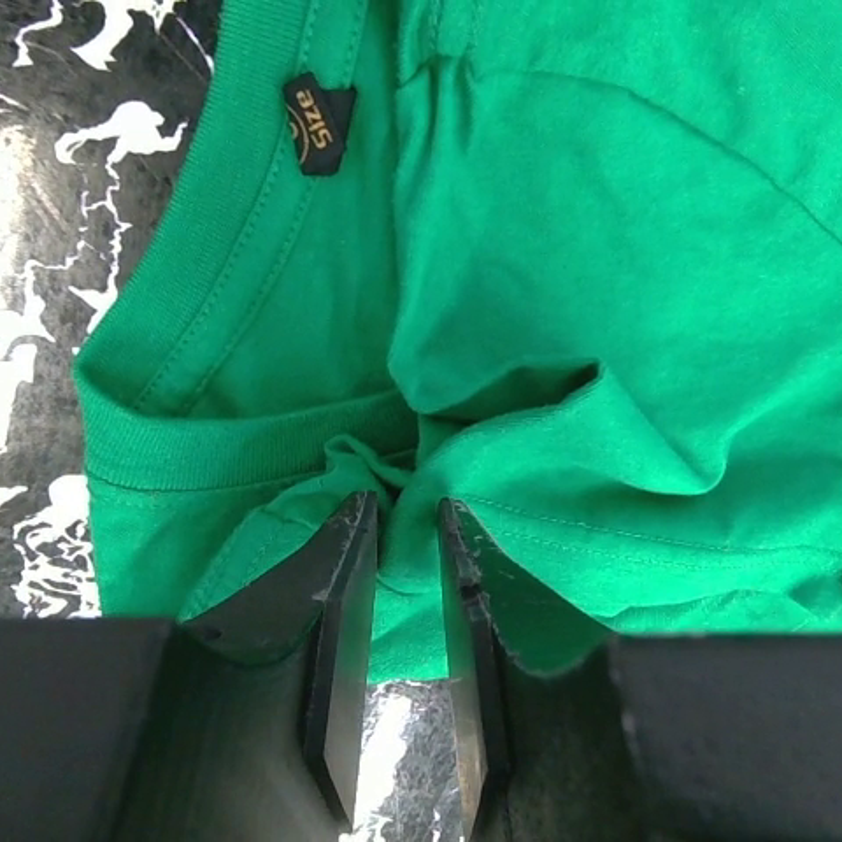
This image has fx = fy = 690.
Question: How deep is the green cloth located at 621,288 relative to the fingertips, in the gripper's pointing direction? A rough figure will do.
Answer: 52mm

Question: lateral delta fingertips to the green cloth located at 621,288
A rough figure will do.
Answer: 52mm right

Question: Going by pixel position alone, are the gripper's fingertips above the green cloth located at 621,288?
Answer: no

